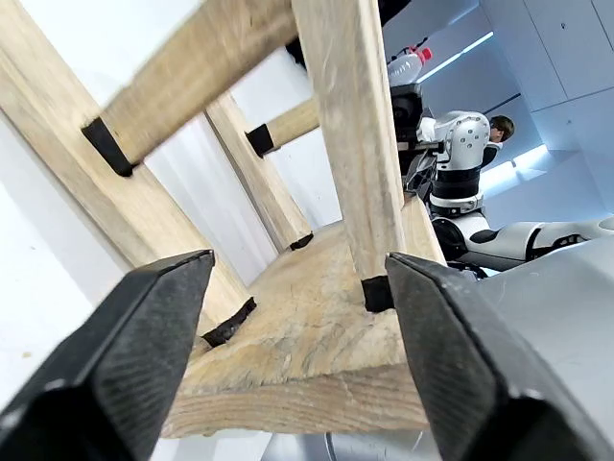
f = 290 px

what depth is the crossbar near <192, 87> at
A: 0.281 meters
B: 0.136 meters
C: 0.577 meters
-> B
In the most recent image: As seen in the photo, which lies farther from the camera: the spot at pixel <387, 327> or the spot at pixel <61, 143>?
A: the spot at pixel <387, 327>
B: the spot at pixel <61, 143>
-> B
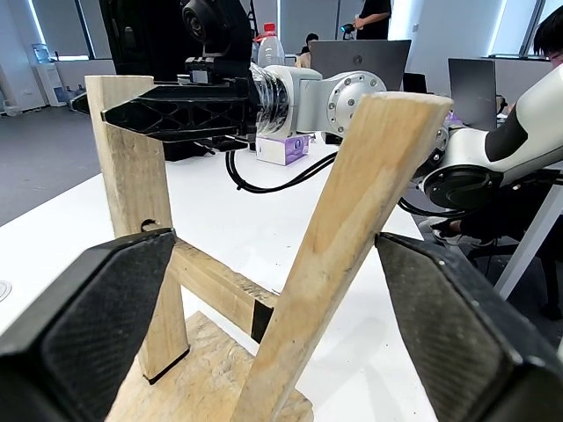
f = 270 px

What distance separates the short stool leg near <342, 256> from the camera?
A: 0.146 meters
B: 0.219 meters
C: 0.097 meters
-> C
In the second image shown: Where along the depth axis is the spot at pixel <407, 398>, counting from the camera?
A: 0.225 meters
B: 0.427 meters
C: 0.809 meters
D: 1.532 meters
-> A
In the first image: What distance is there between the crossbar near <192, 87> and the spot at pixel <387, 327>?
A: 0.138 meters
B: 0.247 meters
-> A
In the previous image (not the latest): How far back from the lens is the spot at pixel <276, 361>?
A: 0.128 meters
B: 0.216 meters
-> A
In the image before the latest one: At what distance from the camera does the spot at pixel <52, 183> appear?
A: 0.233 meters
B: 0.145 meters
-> B
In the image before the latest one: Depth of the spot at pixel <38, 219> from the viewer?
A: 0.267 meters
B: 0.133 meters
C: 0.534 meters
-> B
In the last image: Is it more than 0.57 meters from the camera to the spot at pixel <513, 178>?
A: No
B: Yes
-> A
